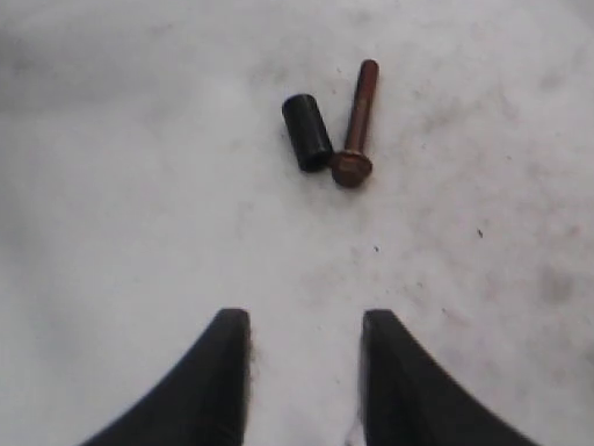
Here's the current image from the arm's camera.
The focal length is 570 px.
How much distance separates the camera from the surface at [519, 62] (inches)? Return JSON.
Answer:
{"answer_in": 11.6}
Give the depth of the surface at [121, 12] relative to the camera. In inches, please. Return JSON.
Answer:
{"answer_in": 12.4}
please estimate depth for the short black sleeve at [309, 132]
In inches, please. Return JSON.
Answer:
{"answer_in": 10.2}
